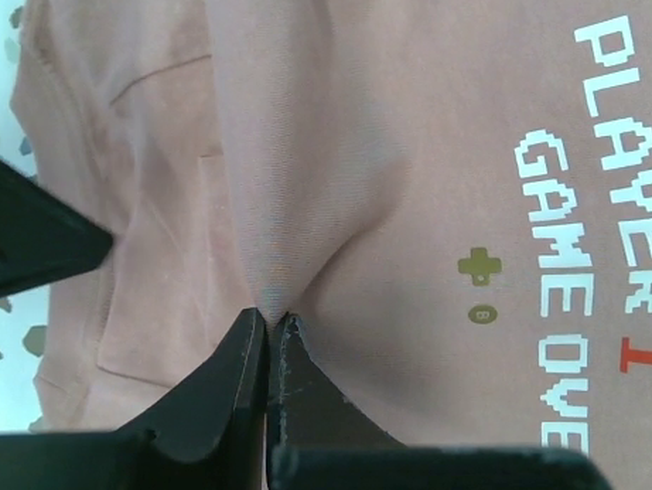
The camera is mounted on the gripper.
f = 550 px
- The point at column 548, row 177 is how far from the camera? No need to be exact. Reply in plain English.
- I'd say 6 inches.
- Need depth of the point at column 416, row 237 from the camera. No need to be exact. Reply in plain English.
- About 6 inches.
- Please determine how far apart the point at column 548, row 177 and the point at column 258, row 375 are. No need to be exact. Reply in plain English.
- About 4 inches.
- The point at column 258, row 375 is how far from the camera? No need to be exact. Reply in plain English.
- That's 4 inches.
- Which one is farther, camera-wise: the point at column 12, row 135 or the point at column 630, row 370? Reply in plain English.
- The farther one is the point at column 12, row 135.
